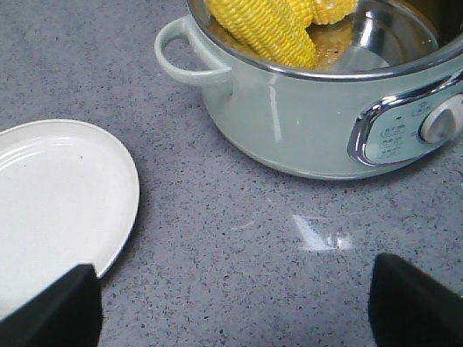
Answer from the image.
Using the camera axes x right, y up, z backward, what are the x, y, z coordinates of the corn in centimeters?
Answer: (1.6, 11.4, -30.4)
